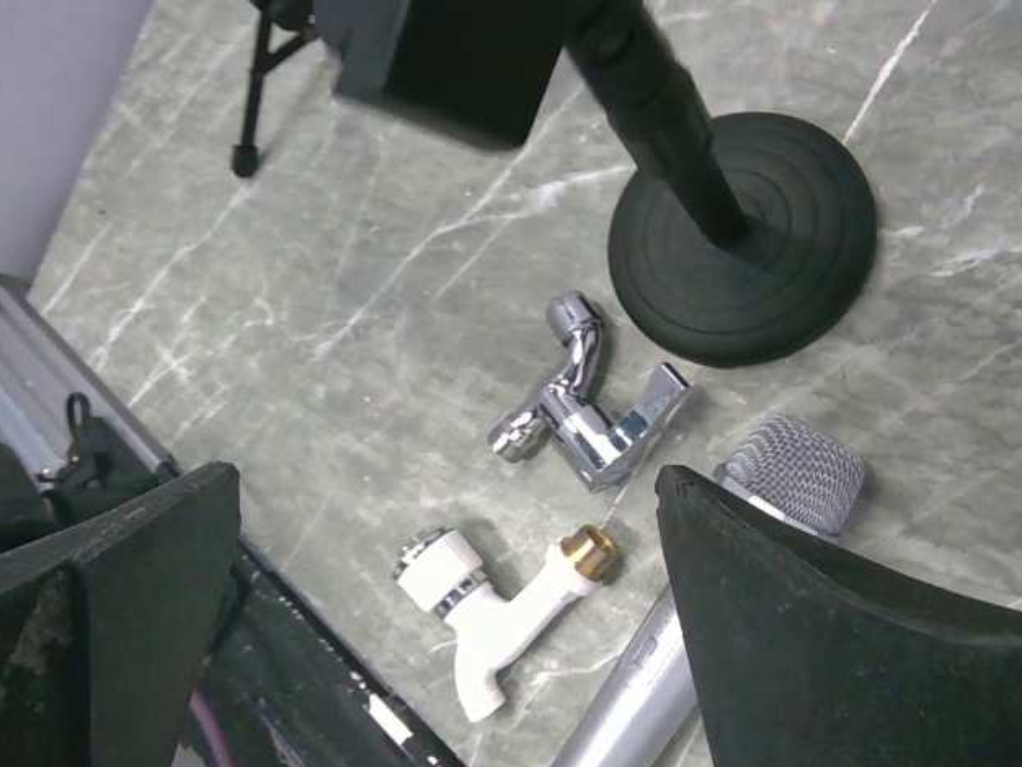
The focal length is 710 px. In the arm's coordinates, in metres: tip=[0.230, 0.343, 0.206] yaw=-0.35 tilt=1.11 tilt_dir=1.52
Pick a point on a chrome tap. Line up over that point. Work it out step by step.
Chrome tap: at (604, 447)
Spot straight below the gripper: (680, 490)
Offset right in the picture ≈ -0.023 m
Offset up in the picture ≈ 0.017 m
Picture right, in the arm's axes = (cos(yaw), sin(yaw)) = (cos(-0.35), sin(-0.35)) = (0.939, -0.343)
Picture up, in the arm's axes = (-sin(yaw), cos(yaw)) = (0.343, 0.939)
Move = offset right × picture right + offset up × picture up = -0.023 × (0.939, -0.343) + 0.017 × (0.343, 0.939) = (-0.016, 0.024) m
Target = tip + move = (0.230, 0.343) + (-0.016, 0.024) = (0.214, 0.367) m
Length of the move = √((-0.016)² + 0.024²) = 0.029 m
Lined up before moving (within 0.02 m)? 0.029 ≥ 0.02, so no
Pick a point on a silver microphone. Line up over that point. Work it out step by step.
Silver microphone: at (792, 472)
Spot straight below the gripper: (680, 490)
Offset right in the picture ≈ 0.051 m
Offset up in the picture ≈ 0.005 m
Picture right, in the arm's axes = (cos(yaw), sin(yaw)) = (cos(-0.35), sin(-0.35)) = (0.939, -0.343)
Picture up, in the arm's axes = (-sin(yaw), cos(yaw)) = (0.343, 0.939)
Move = offset right × picture right + offset up × picture up = 0.051 × (0.939, -0.343) + 0.005 × (0.343, 0.939) = (0.050, -0.013) m
Target = tip + move = (0.230, 0.343) + (0.050, -0.013) = (0.280, 0.330) m
Length of the move = √(0.050² + (-0.013)²) = 0.052 m
Lined up before moving (within 0.02 m)? 0.052 ≥ 0.02, so no
